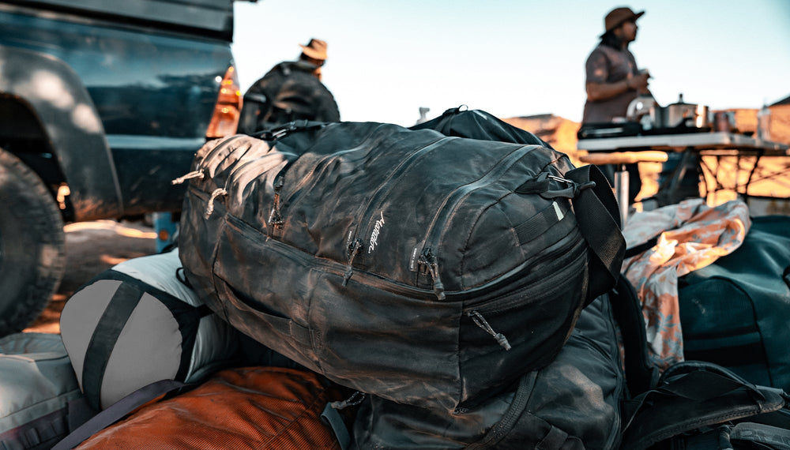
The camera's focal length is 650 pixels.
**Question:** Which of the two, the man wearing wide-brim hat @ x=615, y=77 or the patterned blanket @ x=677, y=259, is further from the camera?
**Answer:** I'd go with the man wearing wide-brim hat.

